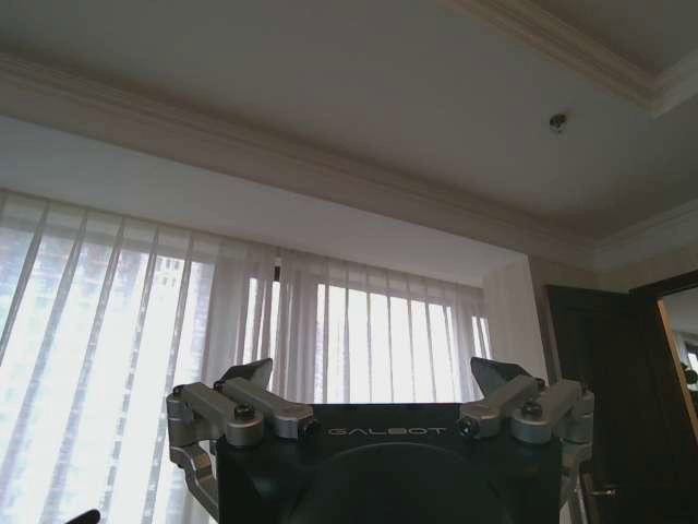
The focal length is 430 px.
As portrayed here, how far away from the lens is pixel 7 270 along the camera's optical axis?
215.1 cm

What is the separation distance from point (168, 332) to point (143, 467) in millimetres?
692

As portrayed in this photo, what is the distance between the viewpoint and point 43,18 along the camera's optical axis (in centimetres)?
147.7

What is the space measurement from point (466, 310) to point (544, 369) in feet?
3.743

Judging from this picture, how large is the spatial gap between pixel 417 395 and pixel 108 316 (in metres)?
1.945

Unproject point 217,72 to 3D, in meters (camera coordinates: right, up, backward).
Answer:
(-0.527, 0.763, -1.684)

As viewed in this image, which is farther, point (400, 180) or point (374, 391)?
point (374, 391)

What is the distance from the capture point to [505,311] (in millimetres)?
2765

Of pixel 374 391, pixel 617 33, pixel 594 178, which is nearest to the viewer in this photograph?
pixel 617 33

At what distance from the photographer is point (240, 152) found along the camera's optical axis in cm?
196.1

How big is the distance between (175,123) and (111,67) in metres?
0.300

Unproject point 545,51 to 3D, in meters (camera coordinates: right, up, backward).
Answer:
(0.694, 0.768, -1.529)

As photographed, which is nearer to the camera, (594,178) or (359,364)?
(594,178)

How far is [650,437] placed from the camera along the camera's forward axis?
90.39 inches

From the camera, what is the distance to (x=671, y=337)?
8.472 ft

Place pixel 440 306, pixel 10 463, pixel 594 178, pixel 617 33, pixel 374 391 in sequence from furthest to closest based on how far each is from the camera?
pixel 440 306, pixel 374 391, pixel 594 178, pixel 10 463, pixel 617 33

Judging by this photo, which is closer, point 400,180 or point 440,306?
point 400,180

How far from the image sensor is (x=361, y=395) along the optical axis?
275.4cm

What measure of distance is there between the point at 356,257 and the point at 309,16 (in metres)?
1.659

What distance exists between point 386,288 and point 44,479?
2249mm

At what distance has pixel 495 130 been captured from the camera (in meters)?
1.962

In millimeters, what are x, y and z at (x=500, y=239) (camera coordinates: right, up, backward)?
(895, 163, -2592)

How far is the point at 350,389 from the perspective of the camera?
282.5 centimetres
